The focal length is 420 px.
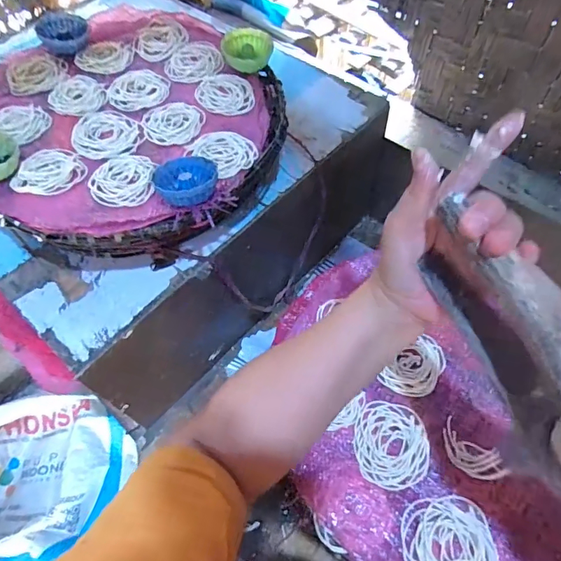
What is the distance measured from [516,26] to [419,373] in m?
0.515

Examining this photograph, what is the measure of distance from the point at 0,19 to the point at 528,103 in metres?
1.014

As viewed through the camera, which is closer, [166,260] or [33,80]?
[166,260]

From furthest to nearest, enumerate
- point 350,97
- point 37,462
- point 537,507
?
1. point 37,462
2. point 350,97
3. point 537,507

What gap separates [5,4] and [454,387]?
3.565 feet

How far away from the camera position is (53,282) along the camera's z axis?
0.447 metres

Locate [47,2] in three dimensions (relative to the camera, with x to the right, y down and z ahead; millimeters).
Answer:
(-498, -594, 901)

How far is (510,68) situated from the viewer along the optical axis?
631 millimetres

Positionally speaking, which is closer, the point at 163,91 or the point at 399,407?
the point at 399,407

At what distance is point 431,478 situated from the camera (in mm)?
363

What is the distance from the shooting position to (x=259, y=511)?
21.16 inches

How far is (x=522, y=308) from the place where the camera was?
0.231 meters

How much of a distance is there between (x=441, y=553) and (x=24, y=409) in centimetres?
132.3

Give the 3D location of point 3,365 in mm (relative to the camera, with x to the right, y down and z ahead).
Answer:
(-835, 256, 1269)

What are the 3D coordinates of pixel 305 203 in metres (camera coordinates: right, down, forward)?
(0.033, -0.101, 0.553)

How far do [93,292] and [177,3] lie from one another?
0.595 metres

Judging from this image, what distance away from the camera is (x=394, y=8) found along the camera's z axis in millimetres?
712

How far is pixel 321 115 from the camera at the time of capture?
56.7cm

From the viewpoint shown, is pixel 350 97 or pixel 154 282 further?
pixel 350 97

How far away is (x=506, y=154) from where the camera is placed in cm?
72.7

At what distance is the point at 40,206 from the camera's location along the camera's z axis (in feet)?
1.316

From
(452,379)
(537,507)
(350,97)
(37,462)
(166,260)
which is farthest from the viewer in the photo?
(37,462)

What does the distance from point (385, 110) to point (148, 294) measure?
0.409 meters
